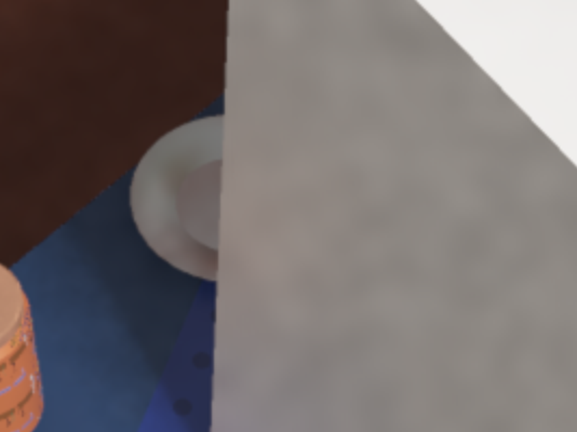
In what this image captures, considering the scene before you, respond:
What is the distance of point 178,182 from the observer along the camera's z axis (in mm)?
1122

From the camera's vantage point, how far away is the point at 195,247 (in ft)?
3.555

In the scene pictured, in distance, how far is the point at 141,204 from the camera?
1096 mm

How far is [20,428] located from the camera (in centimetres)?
96.7

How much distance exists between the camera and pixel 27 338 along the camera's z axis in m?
0.903

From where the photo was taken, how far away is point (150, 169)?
1117mm

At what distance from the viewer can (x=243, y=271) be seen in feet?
2.454
